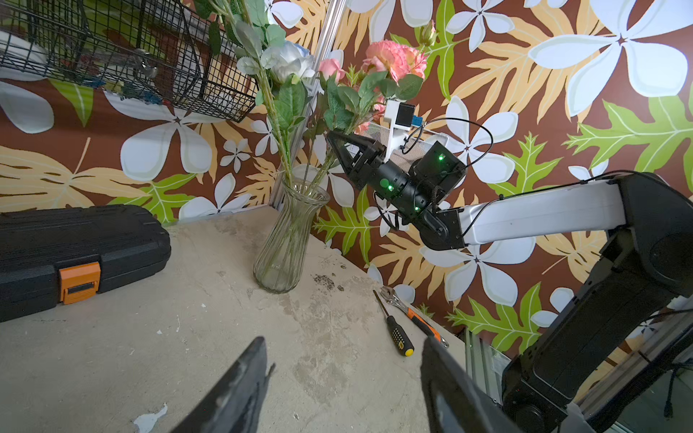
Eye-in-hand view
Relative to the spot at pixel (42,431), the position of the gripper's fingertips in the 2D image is higher.
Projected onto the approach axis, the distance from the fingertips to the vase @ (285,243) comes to 354 mm.
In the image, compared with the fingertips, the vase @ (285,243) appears higher.
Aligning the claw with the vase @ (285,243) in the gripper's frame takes 122 mm to the left and 185 mm down.
